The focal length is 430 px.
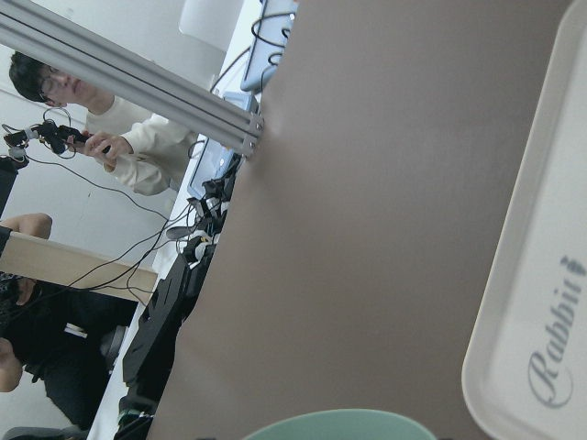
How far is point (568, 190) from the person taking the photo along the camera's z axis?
0.280 meters

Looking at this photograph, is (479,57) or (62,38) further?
(62,38)

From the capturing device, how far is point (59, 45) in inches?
21.83

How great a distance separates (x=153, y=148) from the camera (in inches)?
61.87

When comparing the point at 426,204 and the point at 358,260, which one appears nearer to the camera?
the point at 426,204

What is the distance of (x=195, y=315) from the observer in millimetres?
709

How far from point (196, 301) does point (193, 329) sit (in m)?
0.055

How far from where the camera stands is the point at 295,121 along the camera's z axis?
2.074ft

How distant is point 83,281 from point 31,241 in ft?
0.550

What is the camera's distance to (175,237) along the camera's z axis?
3.494 feet

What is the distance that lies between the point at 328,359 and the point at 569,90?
30.3 cm

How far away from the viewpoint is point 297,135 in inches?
24.17

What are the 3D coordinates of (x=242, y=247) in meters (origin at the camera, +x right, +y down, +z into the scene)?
(-0.078, 0.038, 0.644)

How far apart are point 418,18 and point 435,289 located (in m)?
0.305

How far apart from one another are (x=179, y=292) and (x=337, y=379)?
1.358ft

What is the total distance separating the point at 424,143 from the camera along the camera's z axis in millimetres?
404

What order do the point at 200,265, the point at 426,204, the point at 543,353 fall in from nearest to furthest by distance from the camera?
the point at 543,353 < the point at 426,204 < the point at 200,265

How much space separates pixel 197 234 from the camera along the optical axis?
0.914 meters

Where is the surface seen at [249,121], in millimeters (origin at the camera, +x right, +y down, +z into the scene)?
(-73, -167, 703)

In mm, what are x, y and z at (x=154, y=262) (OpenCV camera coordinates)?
(-443, 127, 1355)

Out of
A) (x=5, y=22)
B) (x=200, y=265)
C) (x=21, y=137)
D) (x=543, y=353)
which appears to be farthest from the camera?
(x=21, y=137)

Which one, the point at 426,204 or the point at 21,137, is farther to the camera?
the point at 21,137

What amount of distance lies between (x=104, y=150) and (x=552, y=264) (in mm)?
1357
